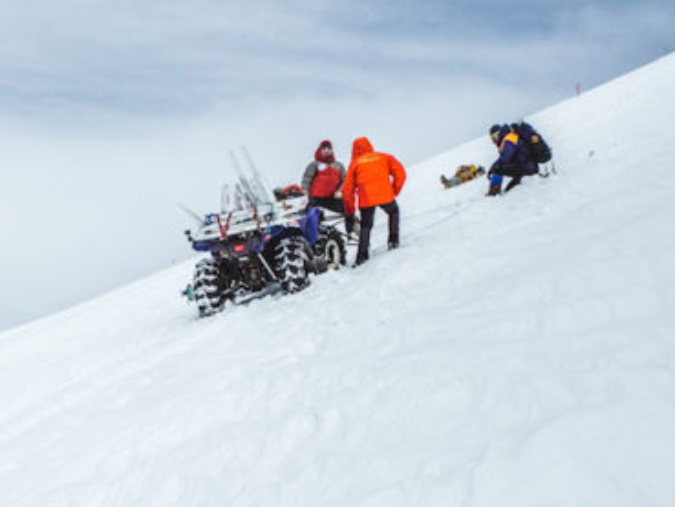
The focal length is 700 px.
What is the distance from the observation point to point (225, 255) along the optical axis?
1258 cm

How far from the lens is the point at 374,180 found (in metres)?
12.2

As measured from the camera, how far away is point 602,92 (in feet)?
89.9

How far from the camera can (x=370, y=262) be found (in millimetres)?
12371

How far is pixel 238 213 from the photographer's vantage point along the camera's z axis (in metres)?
12.7

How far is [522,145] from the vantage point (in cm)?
1533

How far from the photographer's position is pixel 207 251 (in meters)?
12.6
